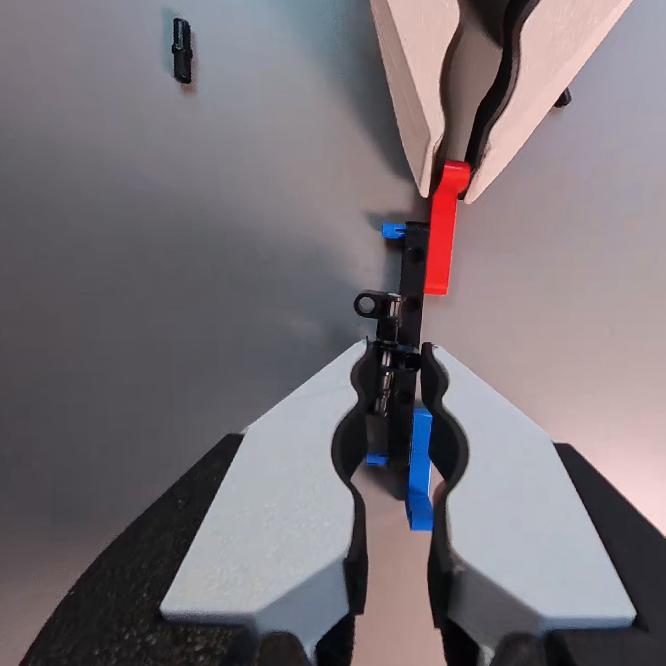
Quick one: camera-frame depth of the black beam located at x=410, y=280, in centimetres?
Approx. 15.9 cm.
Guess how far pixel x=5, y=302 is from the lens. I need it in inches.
Approx. 7.0 in.
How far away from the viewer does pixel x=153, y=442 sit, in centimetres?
Approx. 17.6 cm.
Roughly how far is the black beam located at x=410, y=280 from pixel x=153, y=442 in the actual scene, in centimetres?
Approx. 10.9 cm.
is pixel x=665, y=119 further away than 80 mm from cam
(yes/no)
Yes.
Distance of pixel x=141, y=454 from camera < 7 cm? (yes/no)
No.
